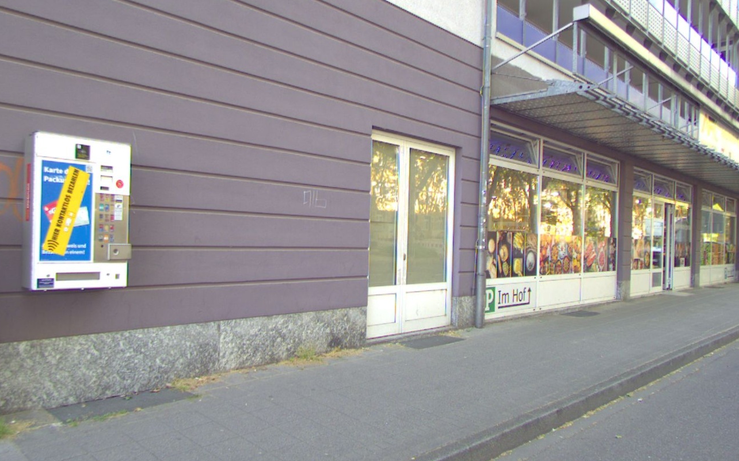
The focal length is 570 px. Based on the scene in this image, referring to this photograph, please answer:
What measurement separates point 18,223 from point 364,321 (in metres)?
3.82

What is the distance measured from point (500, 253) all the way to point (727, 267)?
52.6 feet

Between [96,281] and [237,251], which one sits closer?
[96,281]

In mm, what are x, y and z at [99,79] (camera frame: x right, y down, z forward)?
(-2043, -1105, 4138)

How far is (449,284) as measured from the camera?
811 centimetres

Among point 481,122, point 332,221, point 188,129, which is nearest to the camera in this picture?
point 188,129

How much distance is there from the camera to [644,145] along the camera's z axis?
41.8 feet

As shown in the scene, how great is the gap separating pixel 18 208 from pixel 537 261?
832 cm

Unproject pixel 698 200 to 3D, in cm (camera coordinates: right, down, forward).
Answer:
(968, -84, 1821)

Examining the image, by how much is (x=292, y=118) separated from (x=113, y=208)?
2.23 meters

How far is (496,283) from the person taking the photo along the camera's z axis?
9.08 m

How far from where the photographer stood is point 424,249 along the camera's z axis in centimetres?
774

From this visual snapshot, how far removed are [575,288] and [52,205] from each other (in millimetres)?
9970

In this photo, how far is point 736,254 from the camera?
73.9 feet

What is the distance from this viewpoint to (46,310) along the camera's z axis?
384cm

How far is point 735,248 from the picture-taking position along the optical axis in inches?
881

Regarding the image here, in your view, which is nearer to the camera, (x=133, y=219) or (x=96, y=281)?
(x=96, y=281)

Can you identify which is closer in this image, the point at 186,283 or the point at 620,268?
the point at 186,283

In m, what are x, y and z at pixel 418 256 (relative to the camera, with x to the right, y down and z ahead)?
(0.63, 0.33, 7.59)

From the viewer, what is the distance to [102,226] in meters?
3.87

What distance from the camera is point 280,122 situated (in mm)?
5530

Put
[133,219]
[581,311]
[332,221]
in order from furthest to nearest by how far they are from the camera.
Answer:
1. [581,311]
2. [332,221]
3. [133,219]

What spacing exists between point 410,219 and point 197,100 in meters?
3.40
